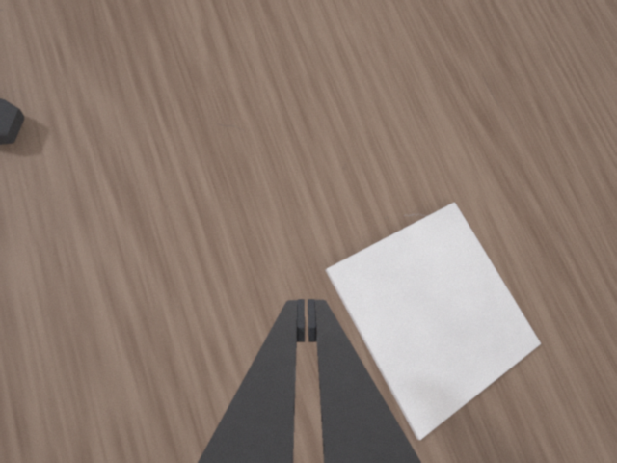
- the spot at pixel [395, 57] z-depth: 252 millimetres
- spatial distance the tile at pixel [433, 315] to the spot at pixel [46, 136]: 194 millimetres
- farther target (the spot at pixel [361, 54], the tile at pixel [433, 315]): The spot at pixel [361, 54]
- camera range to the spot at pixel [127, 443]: 155 millimetres
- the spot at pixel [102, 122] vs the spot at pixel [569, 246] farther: The spot at pixel [569, 246]
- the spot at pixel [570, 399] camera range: 213 millimetres
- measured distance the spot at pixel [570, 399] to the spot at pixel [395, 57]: 211 millimetres
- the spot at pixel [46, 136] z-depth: 180 millimetres
